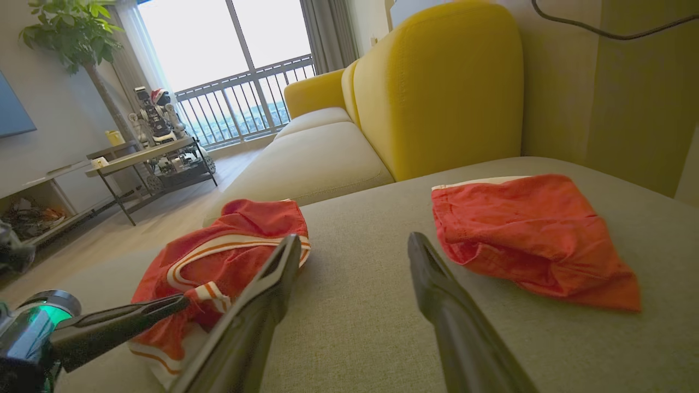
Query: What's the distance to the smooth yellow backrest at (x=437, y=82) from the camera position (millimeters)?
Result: 590 millimeters
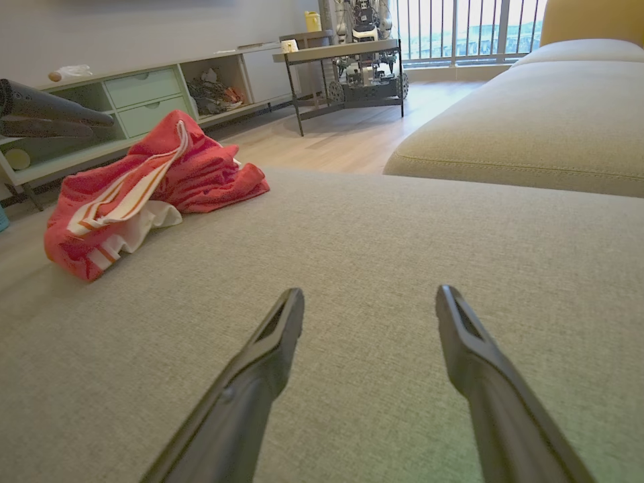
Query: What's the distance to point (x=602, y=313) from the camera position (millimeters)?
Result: 144 millimeters
